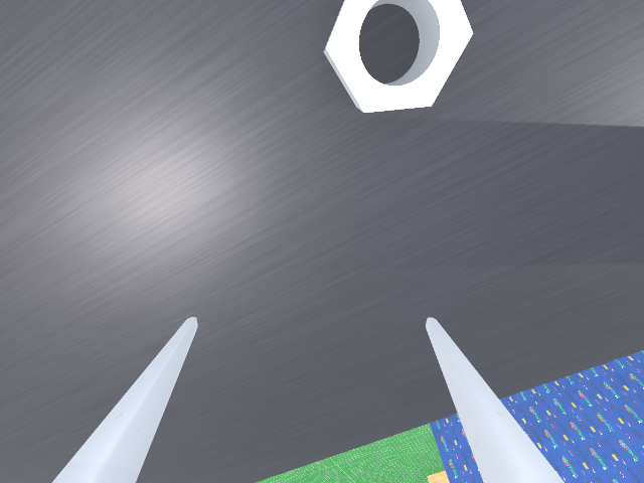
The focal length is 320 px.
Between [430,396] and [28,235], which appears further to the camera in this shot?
[430,396]

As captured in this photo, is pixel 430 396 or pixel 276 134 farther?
pixel 430 396

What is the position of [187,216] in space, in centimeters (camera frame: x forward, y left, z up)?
(14.2, 6.0, 1.1)

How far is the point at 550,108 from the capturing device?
4.92 inches

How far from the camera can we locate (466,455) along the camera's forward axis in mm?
1185

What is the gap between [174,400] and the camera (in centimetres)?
20.1

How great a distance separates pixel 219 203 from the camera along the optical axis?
14.0 centimetres

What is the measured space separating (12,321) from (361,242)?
0.188 metres

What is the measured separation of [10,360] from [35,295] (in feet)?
0.185

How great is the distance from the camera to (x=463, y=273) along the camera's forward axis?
0.161 meters

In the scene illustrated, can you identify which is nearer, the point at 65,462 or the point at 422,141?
the point at 422,141

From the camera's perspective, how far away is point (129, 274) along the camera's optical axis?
15.5 cm

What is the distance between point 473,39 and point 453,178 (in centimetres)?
5.1

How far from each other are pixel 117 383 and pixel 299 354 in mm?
113

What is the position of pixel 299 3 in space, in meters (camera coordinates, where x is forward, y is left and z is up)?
(0.107, 0.008, 0.080)

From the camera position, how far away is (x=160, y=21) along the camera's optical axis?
0.108 meters

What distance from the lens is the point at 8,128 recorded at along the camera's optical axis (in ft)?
0.401
